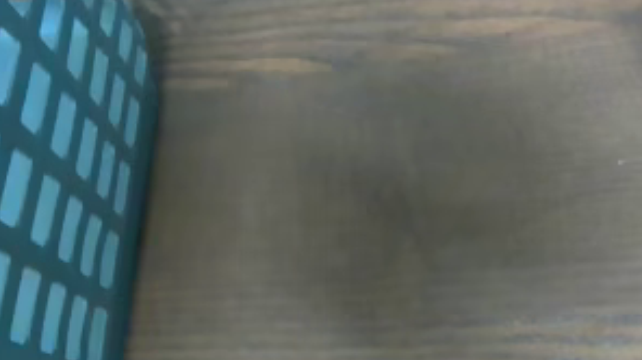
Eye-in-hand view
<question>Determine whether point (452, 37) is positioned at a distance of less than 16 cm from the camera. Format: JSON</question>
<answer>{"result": false}</answer>
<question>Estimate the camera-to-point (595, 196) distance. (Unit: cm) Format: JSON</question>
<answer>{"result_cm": 35.4}</answer>
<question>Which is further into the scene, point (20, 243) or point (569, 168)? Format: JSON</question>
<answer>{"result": "point (569, 168)"}</answer>
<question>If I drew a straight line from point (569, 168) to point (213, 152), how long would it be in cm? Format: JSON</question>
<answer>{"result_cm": 19.7}</answer>
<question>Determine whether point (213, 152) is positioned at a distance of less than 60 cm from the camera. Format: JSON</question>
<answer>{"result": true}</answer>
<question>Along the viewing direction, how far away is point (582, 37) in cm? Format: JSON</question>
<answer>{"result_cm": 38.8}</answer>
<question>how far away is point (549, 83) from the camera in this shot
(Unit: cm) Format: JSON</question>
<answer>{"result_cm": 38.1}</answer>
